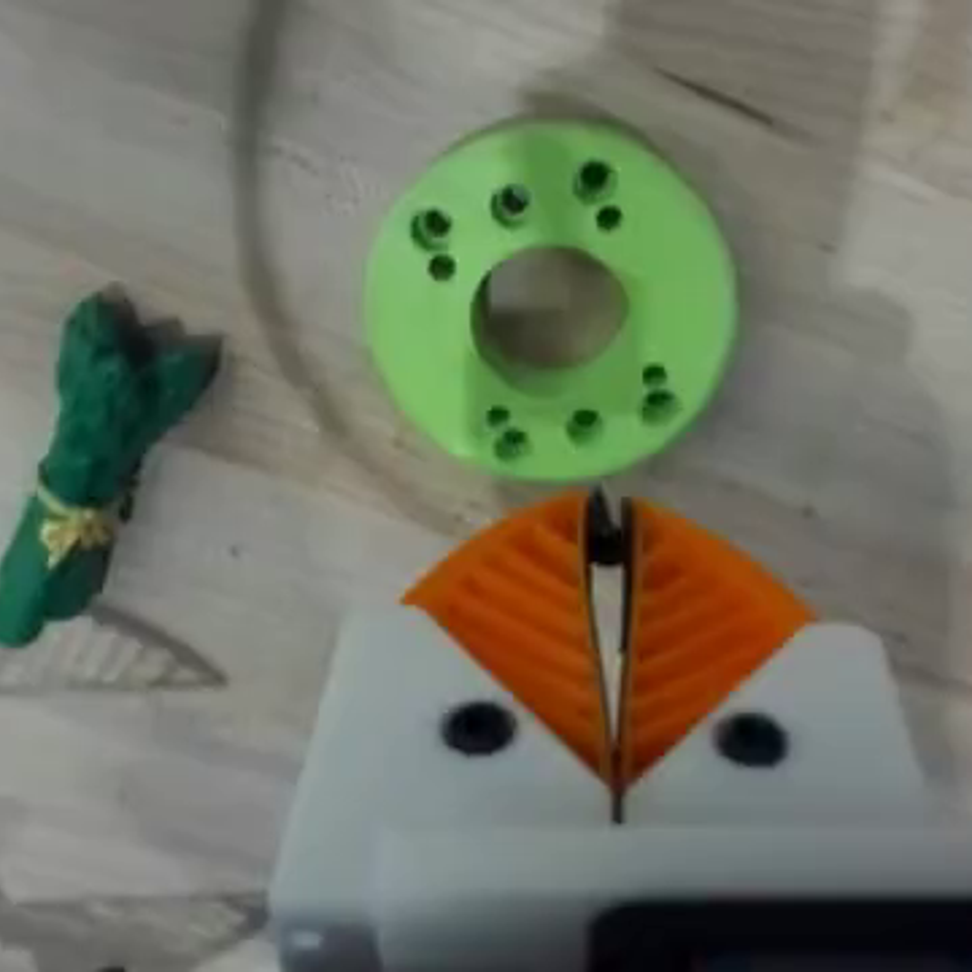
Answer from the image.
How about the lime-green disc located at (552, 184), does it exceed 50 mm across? Yes.
